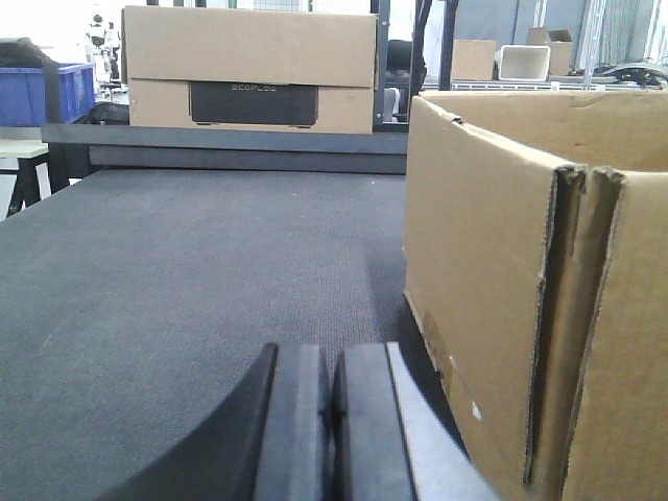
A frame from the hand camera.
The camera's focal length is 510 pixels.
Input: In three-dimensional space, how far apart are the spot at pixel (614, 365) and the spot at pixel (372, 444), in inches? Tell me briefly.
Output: Straight-line distance, the spot at pixel (614, 365) to the spot at pixel (372, 444): 6.5 in.
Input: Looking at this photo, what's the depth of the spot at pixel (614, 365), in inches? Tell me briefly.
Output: The estimated depth of the spot at pixel (614, 365) from the camera is 7.7 in.
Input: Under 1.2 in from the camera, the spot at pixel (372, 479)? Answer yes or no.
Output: no
